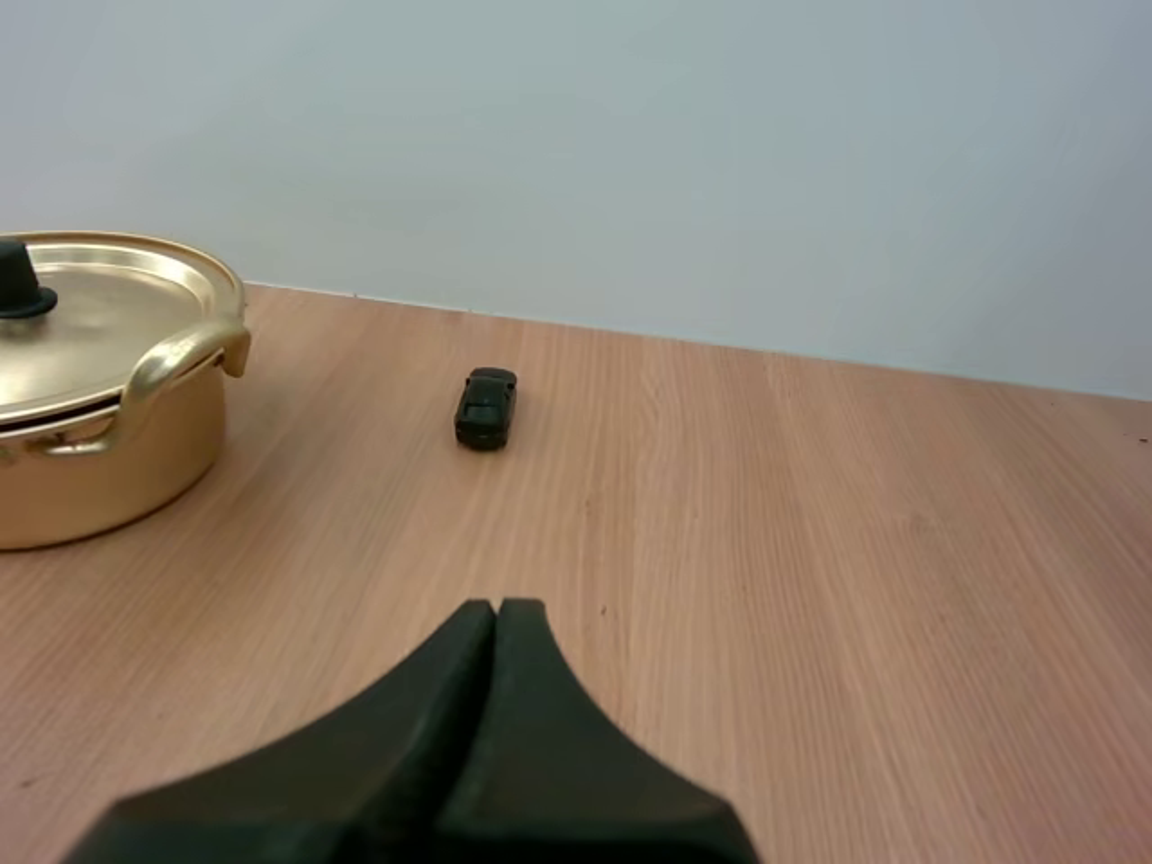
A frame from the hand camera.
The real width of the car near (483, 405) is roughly 0.03 m.
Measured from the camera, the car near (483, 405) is 0.36 m away.
